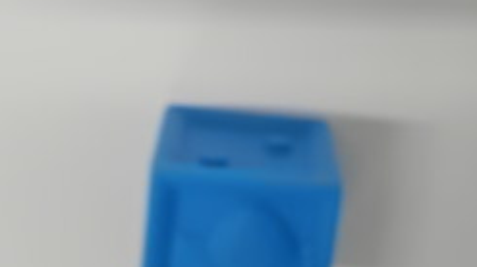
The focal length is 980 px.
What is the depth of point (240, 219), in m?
0.271
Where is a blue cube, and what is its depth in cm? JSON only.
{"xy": [244, 211], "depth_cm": 27.0}
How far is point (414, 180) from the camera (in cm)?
32.4
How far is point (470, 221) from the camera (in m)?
0.328
